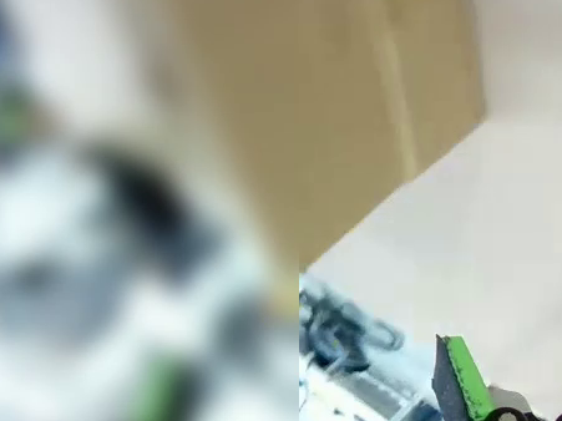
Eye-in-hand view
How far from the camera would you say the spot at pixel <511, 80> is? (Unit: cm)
~29.2 centimetres

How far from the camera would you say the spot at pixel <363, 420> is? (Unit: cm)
~114.3 centimetres

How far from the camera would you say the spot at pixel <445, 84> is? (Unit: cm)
~29.2 centimetres

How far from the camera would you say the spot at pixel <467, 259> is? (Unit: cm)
~44.1 centimetres

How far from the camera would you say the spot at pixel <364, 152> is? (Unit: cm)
~25.9 centimetres

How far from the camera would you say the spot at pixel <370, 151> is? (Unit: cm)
~26.1 centimetres

